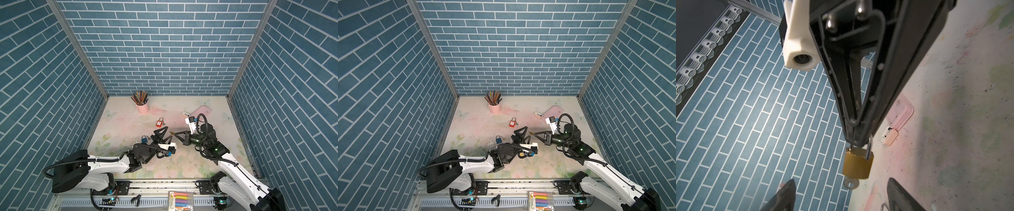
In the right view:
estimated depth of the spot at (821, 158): 611 mm
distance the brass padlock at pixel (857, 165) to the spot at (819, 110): 591 mm
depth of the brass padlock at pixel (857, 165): 84 mm
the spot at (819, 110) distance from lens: 658 mm
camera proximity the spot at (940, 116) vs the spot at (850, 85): The spot at (850, 85)
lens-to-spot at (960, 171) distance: 205 mm
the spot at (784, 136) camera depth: 591 mm
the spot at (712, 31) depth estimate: 611 mm
